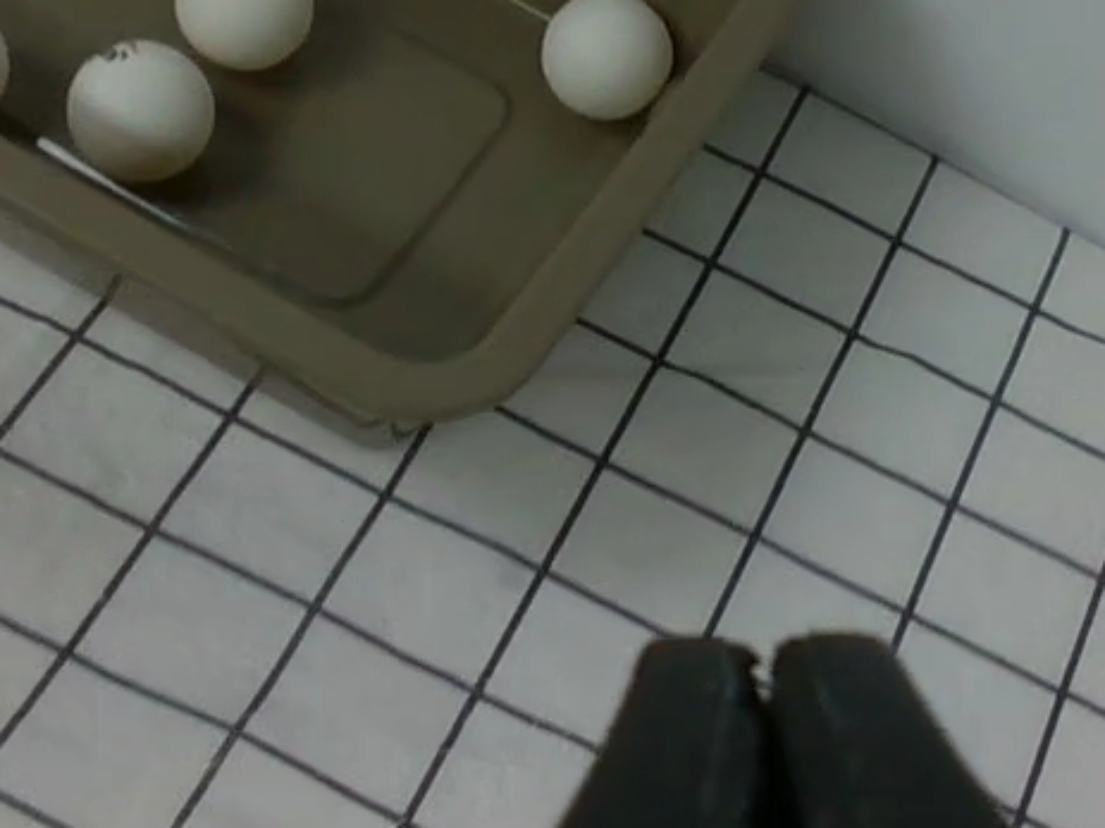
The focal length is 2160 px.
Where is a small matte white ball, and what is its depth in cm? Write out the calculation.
Pixel: (142, 94)
Endpoints: (68, 112), (213, 112)
Apparent span = 213 - 68 = 145 px
Actual span ≈ 3.9 cm
Distance = focal length * actual span / apparent span = 2160 * 3.9 / 145 = 58.1 cm
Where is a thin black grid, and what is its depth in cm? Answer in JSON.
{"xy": [896, 230], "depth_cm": 68.0}
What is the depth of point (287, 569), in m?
0.572
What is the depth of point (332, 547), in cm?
57.8
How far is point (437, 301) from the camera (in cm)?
62.8
